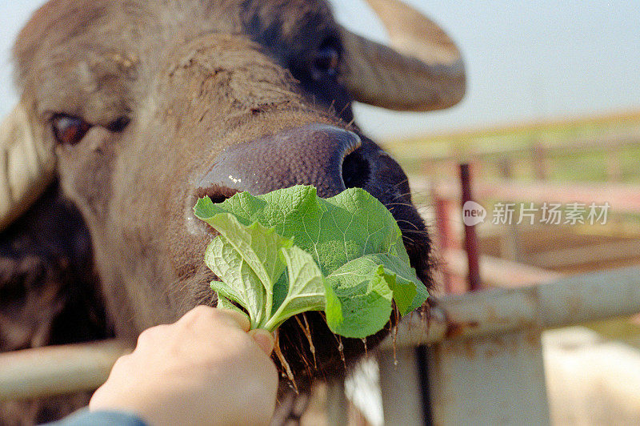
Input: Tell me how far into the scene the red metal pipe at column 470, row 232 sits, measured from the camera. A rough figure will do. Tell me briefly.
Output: About 7 ft.
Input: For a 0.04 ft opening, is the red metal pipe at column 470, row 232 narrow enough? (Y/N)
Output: N
